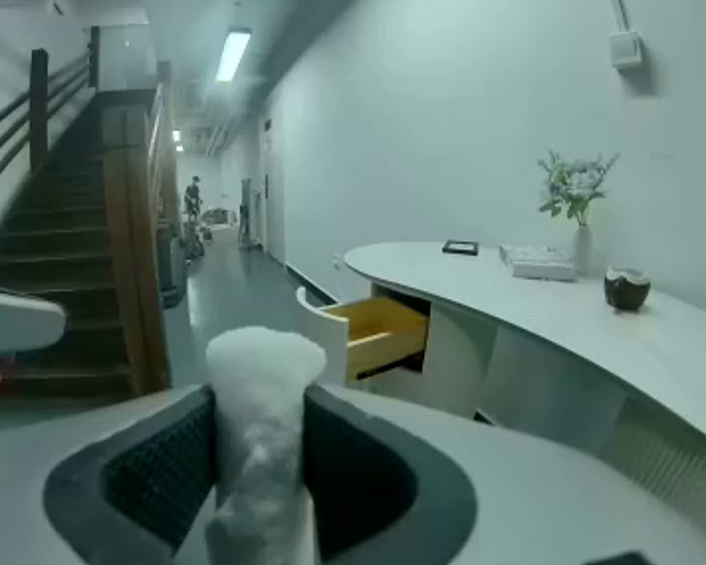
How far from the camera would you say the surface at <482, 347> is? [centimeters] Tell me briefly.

It's about 84.5 cm away.

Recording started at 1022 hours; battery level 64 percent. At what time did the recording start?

1022 hours

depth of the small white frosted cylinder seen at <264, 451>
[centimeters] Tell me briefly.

Approximately 9.9 cm.

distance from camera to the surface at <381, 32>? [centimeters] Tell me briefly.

Around 132.4 cm.

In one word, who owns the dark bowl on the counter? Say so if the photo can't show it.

Unknown

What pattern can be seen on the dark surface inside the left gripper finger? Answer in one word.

Mesh

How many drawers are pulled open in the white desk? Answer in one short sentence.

There is one open drawer.

